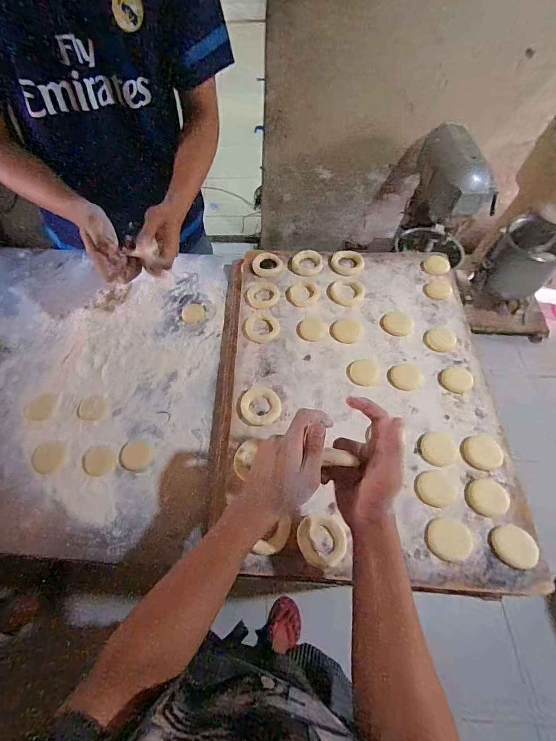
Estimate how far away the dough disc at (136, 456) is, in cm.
60.1
